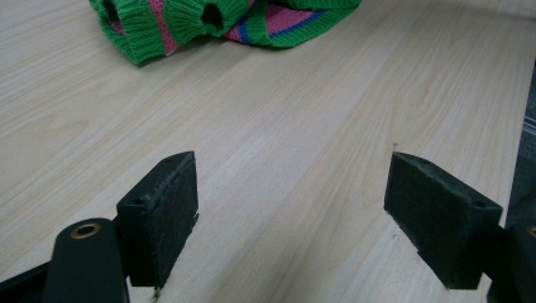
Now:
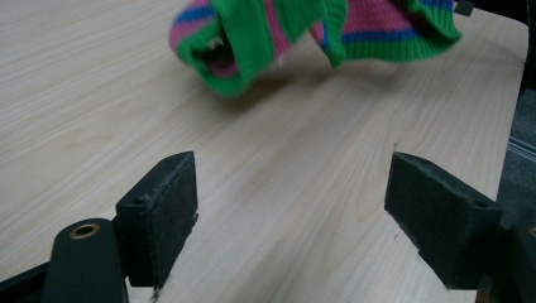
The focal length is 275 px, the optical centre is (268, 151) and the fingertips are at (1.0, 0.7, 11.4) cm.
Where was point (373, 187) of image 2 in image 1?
[379, 170]
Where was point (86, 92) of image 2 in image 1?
[59, 73]
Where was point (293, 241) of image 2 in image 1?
[294, 233]
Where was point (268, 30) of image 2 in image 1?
out of view
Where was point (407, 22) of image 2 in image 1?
out of view
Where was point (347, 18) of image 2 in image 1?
out of view
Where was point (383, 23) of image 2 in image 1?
out of view
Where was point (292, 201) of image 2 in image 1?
[291, 188]
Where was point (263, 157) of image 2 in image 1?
[259, 139]
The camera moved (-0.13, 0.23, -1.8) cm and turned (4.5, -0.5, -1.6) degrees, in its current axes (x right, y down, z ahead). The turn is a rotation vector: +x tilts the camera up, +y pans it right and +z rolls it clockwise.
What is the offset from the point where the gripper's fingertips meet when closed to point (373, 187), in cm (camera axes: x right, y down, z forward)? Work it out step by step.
Same point in image 1: (379, 170)
Lens distortion: small
Without the rotation = (379, 170) rotated by (-4.5, 0.5, 1.6) degrees = (382, 195)
Shift in x = 382 - 373 = 9 px, too small to triangulate
Estimated depth ≈ 18.2 cm
Right of the camera = (x - centre x) · depth / focal length = (373 - 268) · 18.2 / 275 = 6.9 cm
Down from the camera = (y - centre y) · depth / focal length = (187 - 151) · 18.2 / 275 = 2.4 cm
Offset = (right, down, depth) - fingertips = (6.9, 2.4, 18.2) - (1.0, 0.7, 11.4) = (5.9, 1.7, 6.8) cm
Between the fingers? no
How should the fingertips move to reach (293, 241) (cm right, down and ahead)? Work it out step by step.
Same point in image 1: (294, 233)
Lens distortion: small
Without the rotation = (294, 233) rotated by (-4.5, 0.5, 1.6) degrees = (294, 258)
Shift in y = 258 - 241 = 17 px
Pixels from centre = 258 - 151 = 107 px
Depth = (focal length · move down - pixels from centre · move ahead) / shift = (275 · 0.23 - 107 · (-1.8)) / 17 = (63.25 - (-192.6)) / 17 = 255.85 / 17 = 15.0 cm
Right of the camera = (x - centre x) · depth / focal length = (293 - 268) · 15.0 / 275 = 1.4 cm
Down from the camera = (y - centre y) · depth / focal length = (241 - 151) · 15.0 / 275 = 4.9 cm
Offset = (right, down, depth) - fingertips = (1.4, 4.9, 15.0) - (1.0, 0.7, 11.4) = (0.4, 4.2, 3.6) cm
Between the fingers? no
